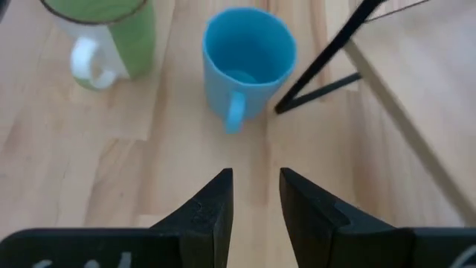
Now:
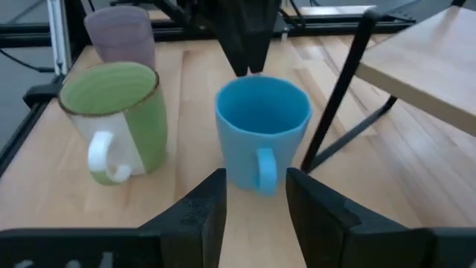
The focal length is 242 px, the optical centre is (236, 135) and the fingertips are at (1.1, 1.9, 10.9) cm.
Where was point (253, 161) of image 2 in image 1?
[226, 98]
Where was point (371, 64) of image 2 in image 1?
[360, 44]
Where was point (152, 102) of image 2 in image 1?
[138, 17]
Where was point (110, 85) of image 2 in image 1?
out of view
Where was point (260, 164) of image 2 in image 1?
[231, 105]
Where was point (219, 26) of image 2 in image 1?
out of view
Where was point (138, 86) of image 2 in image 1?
out of view
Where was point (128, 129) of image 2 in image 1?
[112, 41]
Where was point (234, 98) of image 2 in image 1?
[225, 30]
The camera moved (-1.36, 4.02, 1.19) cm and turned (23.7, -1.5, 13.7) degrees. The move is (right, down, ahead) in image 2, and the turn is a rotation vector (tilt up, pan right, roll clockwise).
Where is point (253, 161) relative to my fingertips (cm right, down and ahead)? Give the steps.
Same point in image 1: (226, 98)
Lens distortion: small
Corrected for the turn = (226, 98) rotated by (-23.7, 1.5, -13.7) degrees = (236, 202)
Disparity in y = 202 − 161 = 41 px
Pixels from centre = 202 − 135 = 67 px
Depth = (focal length × move down − pixels from centre × move ahead) / disparity = (242 × 4.02 − 67 × 1.19) / 41 = (972.84 − 79.73) / 41 = 893.11 / 41 = 21.8 cm
Right of the camera = (x − centre x) × depth / focal length = (253 − 236) × 21.8 / 242 = 1.5 cm
Down from the camera = (y − centre y) × depth / focal length = (161 − 135) × 21.8 / 242 = 2.3 cm
From the fingertips = (right, down, depth) − fingertips = (1.5, 2.3, 21.8) − (1.1, 1.9, 10.9) = (0.4, 0.4, 10.9) cm
Between the fingers? no
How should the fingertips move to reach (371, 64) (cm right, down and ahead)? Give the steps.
Same point in image 1: (360, 44)
Lens distortion: small
Corrected for the turn = (360, 44) rotated by (-23.7, 1.5, -13.7) degrees = (345, 122)
Disparity in y = 122 − 64 = 58 px
Pixels from centre = 122 − 135 = -13 px
Depth = (focal length × move down − pixels from centre × move ahead) / disparity = (242 × 4.02 − (-13) × 1.19) / 58 = (972.84 − (-15.47)) / 58 = 988.31 / 58 = 17.0 cm
Right of the camera = (x − centre x) × depth / focal length = (371 − 236) × 17.0 / 242 = 9.5 cm
Down from the camera = (y − centre y) × depth / focal length = (64 − 135) × 17.0 / 242 = -5.0 cm
From the fingertips = (right, down, depth) − fingertips = (9.5, -5.0, 17.0) − (1.1, 1.9, 10.9) = (8.4, -6.9, 6.1) cm
Between the fingers? no
